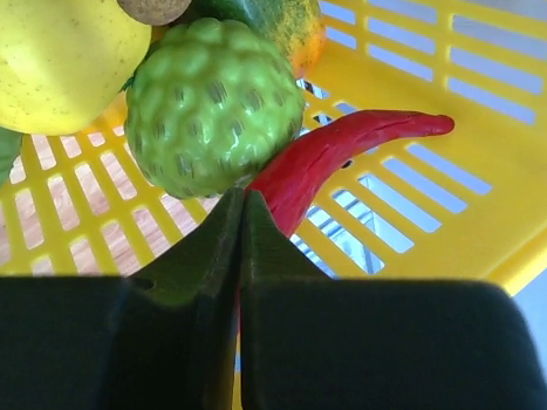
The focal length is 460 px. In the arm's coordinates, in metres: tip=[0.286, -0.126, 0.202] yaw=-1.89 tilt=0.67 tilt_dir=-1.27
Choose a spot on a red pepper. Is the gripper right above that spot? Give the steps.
Red pepper: at (288, 184)
Going straight down, the gripper lands at: (202, 160)
Error right in the picture ~ 0.025 m
Error up in the picture ~ -0.008 m
Picture right, in the arm's axes = (cos(yaw), sin(yaw)) = (cos(-1.89), sin(-1.89)) = (-0.314, -0.949)
Picture up, in the arm's axes = (-sin(yaw), cos(yaw)) = (0.949, -0.314)
Move = error right * picture right + error up * picture up = 0.025 * (-0.314, -0.949) + (-0.008) * (0.949, -0.314) = (-0.015, -0.021) m
Target = tip + move = (0.286, -0.126) + (-0.015, -0.021) = (0.271, -0.147) m
Length of the move = sqrt((-0.015)**2 + (-0.021)**2) = 0.026 m
Lined up (within 0.02 m)? 0.026 >= 0.02, so no
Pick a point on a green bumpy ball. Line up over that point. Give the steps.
Green bumpy ball: at (213, 94)
Going straight down, the gripper lands at: (202, 160)
Error right in the picture ~ 0.008 m
Error up in the picture ~ 0.023 m
Picture right, in the arm's axes = (cos(yaw), sin(yaw)) = (cos(-1.89), sin(-1.89)) = (-0.314, -0.949)
Picture up, in the arm's axes = (-sin(yaw), cos(yaw)) = (0.949, -0.314)
Move = error right * picture right + error up * picture up = 0.008 * (-0.314, -0.949) + 0.023 * (0.949, -0.314) = (0.019, -0.015) m
Target = tip + move = (0.286, -0.126) + (0.019, -0.015) = (0.305, -0.141) m
Length of the move = sqrt(0.019**2 + (-0.015)**2) = 0.024 m
Lined up already (within 0.02 m)? 0.024 >= 0.02, so no
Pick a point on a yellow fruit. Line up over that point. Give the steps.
Yellow fruit: at (31, 49)
Going straight down, the gripper lands at: (202, 160)
Error right in the picture ~ -0.048 m
Error up in the picture ~ 0.046 m
Picture right, in the arm's axes = (cos(yaw), sin(yaw)) = (cos(-1.89), sin(-1.89)) = (-0.314, -0.949)
Picture up, in the arm's axes = (-sin(yaw), cos(yaw)) = (0.949, -0.314)
Move = error right * picture right + error up * picture up = -0.048 * (-0.314, -0.949) + 0.046 * (0.949, -0.314) = (0.059, 0.031) m
Target = tip + move = (0.286, -0.126) + (0.059, 0.031) = (0.345, -0.095) m
Length of the move = sqrt(0.059**2 + 0.031**2) = 0.067 m
Lined up already (within 0.02 m)? 0.067 >= 0.02, so no
